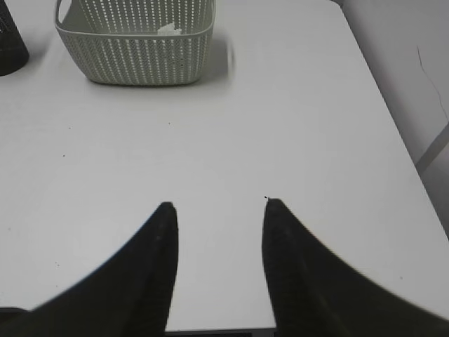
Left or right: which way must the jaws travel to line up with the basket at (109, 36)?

left

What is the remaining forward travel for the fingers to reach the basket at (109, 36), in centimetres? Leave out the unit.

34.1

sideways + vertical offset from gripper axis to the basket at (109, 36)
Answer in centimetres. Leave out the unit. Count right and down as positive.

(-12.9, -3.1)

